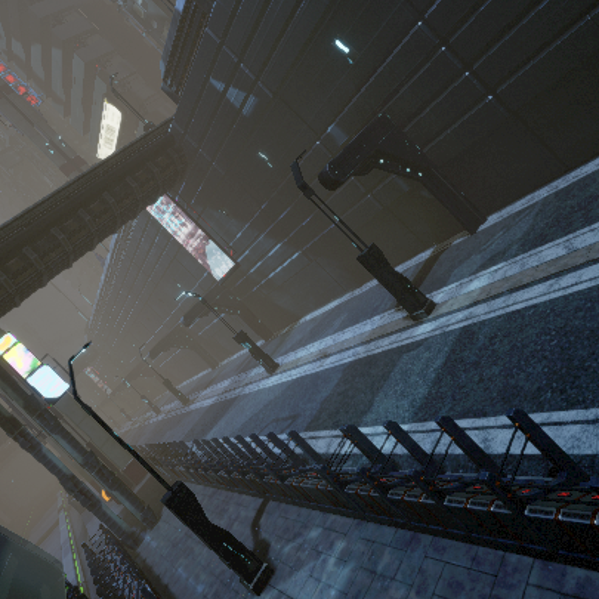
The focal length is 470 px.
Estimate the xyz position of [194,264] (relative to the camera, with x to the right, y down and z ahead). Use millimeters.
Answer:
(-7115, -2505, 31499)

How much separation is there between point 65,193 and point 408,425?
17.1m

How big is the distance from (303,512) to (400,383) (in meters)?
3.53

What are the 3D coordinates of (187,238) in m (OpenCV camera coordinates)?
(-7.00, -3.85, 28.78)

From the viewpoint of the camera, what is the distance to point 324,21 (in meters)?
14.1

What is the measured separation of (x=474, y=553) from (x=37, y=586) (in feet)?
37.5

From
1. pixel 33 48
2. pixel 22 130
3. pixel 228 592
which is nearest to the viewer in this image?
pixel 228 592

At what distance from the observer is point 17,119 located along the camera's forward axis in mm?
39585

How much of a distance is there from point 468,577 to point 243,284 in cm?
2379

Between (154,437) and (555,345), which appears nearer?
(555,345)

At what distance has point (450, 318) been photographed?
12074 mm

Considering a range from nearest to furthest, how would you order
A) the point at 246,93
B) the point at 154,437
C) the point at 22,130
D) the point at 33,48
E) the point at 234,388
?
the point at 246,93
the point at 234,388
the point at 154,437
the point at 22,130
the point at 33,48

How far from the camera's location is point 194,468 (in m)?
16.6

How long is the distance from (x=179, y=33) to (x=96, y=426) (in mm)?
20939

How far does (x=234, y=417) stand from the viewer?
21.8 meters

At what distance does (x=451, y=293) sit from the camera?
521 inches

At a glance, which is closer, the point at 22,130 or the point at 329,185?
the point at 329,185

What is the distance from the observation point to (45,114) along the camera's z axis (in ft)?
221

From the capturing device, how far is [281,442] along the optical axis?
468 inches

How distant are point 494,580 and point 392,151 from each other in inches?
461

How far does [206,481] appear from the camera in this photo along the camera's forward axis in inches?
656

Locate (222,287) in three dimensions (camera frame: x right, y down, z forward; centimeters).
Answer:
(-499, -88, 3027)

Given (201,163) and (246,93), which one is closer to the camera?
(246,93)
